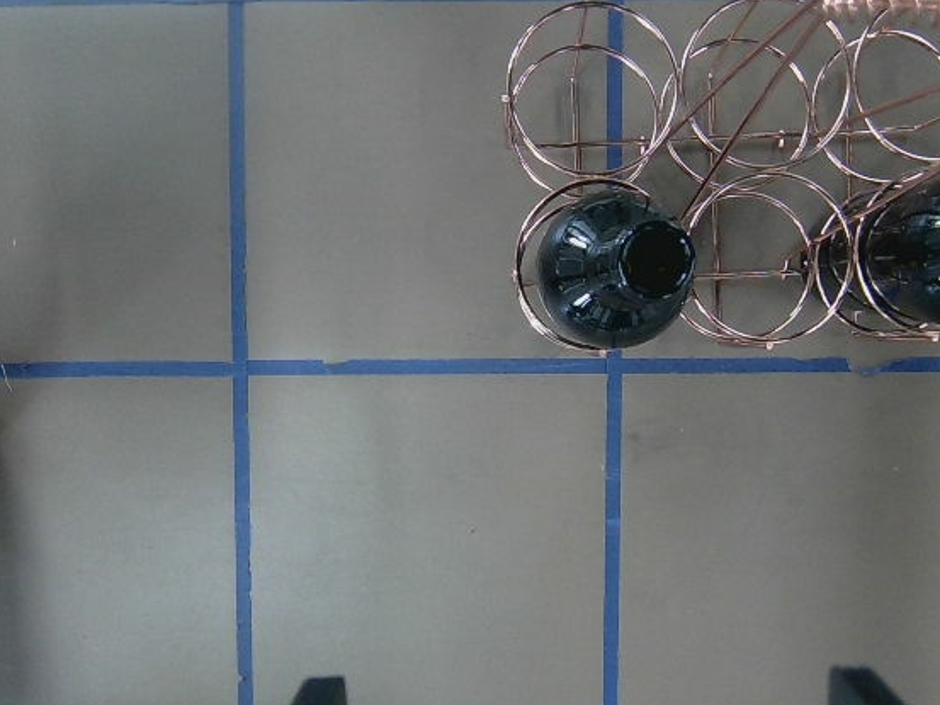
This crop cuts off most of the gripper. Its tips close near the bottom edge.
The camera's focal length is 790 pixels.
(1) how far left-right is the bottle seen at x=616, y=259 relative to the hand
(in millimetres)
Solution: right by 18 mm
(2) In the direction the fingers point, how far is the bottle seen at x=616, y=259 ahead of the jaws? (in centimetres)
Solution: 11 cm
